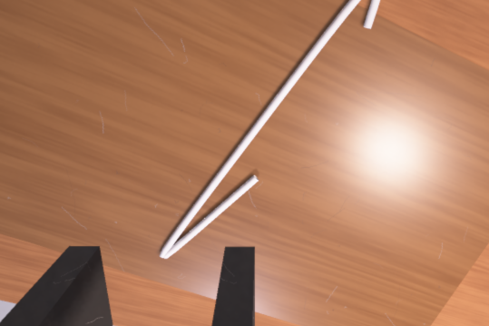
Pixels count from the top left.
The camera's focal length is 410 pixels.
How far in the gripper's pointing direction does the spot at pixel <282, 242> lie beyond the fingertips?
29.0cm

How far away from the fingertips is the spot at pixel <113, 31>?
30.5cm

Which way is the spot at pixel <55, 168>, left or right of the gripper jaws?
left

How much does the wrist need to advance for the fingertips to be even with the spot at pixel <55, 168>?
28.3cm

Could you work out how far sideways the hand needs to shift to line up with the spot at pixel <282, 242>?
4.3cm right

